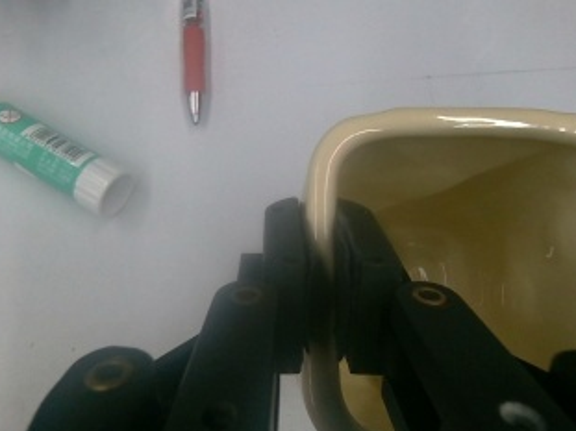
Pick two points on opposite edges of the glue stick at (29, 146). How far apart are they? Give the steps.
Real size ≈ 2.2 cm
Opposite edges: (18, 166), (42, 125)
Size in the image = √((42 - 18)² + (166 - 125)²) = 48 px
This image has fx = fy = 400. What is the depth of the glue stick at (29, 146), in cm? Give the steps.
Distance from the camera = focal length · real size / size in the image = 400 · 2.2 / 48 = 18.3 cm
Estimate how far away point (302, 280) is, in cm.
7.8
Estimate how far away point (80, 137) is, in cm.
20.9
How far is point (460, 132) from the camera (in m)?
0.09
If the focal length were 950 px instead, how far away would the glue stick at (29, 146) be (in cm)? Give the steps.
Distance from the camera = focal length · real size / size in the image = 950 · 2.2 / 48 = 43.5 cm
